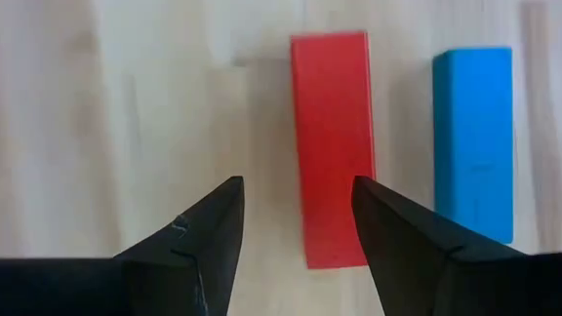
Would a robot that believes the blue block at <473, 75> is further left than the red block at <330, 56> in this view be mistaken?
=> yes
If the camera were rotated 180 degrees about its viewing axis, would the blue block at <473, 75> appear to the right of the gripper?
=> no
